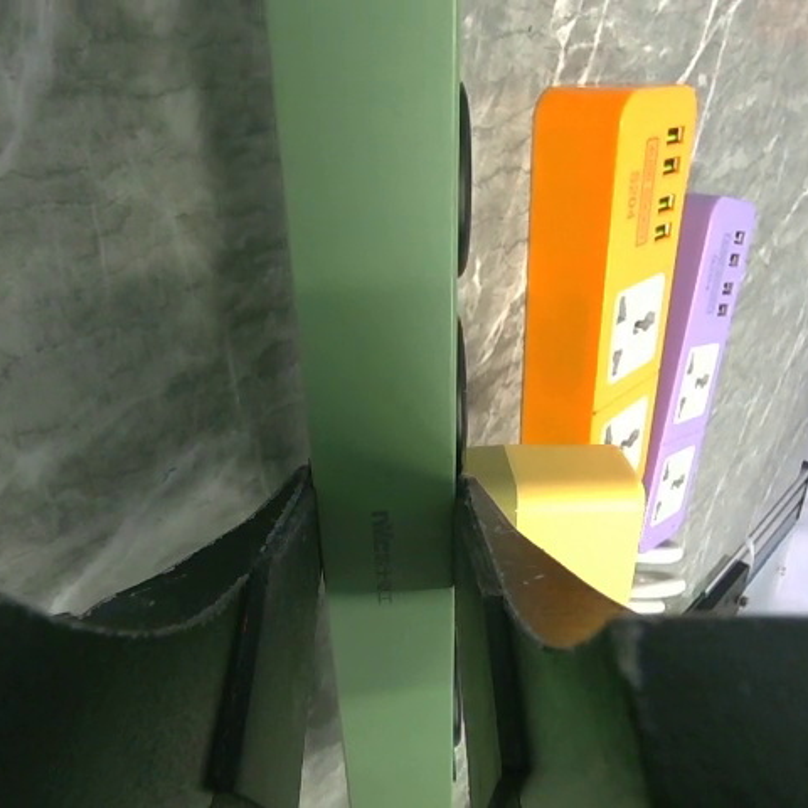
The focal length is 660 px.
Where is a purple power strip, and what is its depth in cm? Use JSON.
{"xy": [719, 223], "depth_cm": 25.9}
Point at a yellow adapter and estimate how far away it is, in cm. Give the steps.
Location: (611, 159)
Endpoints: (601, 411), (616, 88)
Size in pixels = sqrt((616 - 601)^2 + (411 - 88)^2) = 323 px
True size ≈ 10.4 cm
Distance = focal length * true size / size in pixels = 660 * 10.4 / 323 = 21.3 cm
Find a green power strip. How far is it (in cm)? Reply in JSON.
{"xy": [364, 68], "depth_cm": 9.9}
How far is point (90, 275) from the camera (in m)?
0.127
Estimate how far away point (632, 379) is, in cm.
24.4
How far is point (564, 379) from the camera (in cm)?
23.5
